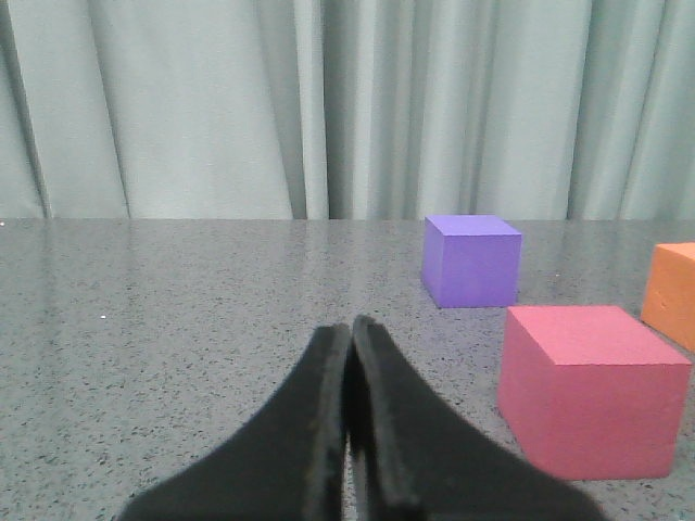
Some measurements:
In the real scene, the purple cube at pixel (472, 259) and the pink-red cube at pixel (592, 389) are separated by 19 cm, point to point.
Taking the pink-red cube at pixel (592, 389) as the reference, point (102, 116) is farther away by 39 cm.
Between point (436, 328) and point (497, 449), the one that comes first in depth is point (497, 449).
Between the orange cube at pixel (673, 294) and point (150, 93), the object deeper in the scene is point (150, 93).
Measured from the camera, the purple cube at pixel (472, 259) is 41 cm away.
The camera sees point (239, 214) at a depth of 66 cm.
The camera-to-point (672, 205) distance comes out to 72 cm.
